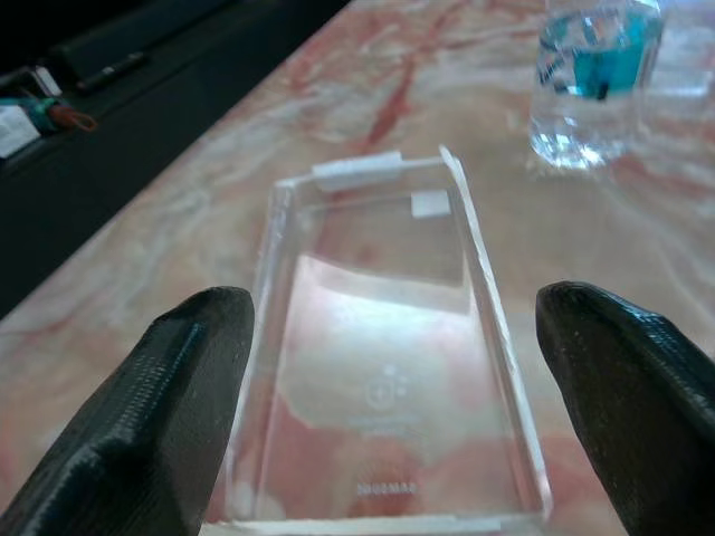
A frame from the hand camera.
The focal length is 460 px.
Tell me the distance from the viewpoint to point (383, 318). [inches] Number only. 7.5
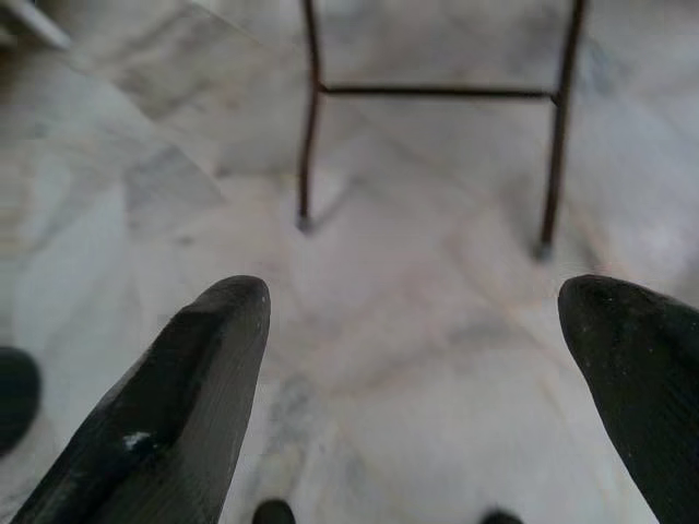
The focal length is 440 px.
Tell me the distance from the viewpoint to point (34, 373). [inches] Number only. 33.5
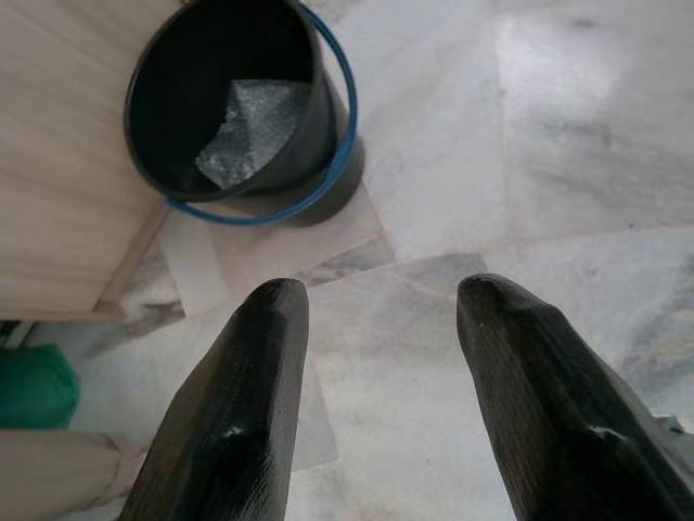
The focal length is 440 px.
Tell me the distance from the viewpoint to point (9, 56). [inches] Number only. 20.3
